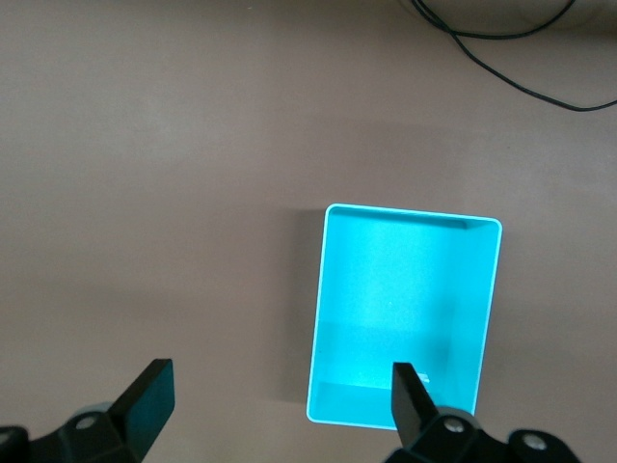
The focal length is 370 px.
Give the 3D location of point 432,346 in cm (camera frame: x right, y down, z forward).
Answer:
(20.4, 19.0, 62.2)

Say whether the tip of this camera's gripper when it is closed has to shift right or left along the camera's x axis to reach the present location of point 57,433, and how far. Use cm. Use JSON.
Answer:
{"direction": "left", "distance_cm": 5.9}

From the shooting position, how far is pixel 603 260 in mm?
598

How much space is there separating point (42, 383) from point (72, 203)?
32.9cm

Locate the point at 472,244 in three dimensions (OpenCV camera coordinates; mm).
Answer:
(259, 18, 595)

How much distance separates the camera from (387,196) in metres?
0.599

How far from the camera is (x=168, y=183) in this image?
610mm

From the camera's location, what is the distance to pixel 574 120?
576 mm

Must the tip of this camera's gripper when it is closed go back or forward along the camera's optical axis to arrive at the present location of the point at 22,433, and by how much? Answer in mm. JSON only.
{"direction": "back", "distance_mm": 55}

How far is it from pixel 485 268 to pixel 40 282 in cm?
73.3

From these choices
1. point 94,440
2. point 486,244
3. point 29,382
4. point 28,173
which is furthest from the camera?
point 29,382

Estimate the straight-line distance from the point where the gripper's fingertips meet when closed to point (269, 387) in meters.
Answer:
0.525

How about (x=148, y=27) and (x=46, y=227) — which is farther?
(x=46, y=227)

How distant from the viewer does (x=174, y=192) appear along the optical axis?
0.611m

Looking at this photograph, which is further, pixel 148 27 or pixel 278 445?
pixel 278 445

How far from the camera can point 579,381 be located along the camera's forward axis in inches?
24.44

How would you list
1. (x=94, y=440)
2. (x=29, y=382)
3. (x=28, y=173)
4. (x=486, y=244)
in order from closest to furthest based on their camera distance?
(x=94, y=440) → (x=486, y=244) → (x=28, y=173) → (x=29, y=382)

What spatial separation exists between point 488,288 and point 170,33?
62.1cm

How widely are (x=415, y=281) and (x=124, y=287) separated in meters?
0.488

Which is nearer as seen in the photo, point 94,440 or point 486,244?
point 94,440

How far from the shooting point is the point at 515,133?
1.907ft

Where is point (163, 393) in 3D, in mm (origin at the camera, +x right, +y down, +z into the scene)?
(-56, 61, 140)

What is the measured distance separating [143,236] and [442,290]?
505mm

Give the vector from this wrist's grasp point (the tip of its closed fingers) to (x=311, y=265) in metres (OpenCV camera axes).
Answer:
(0.013, -0.006, 0.452)

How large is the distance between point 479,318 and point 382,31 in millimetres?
462

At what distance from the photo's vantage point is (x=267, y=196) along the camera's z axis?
1.988ft

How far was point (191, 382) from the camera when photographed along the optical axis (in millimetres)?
647
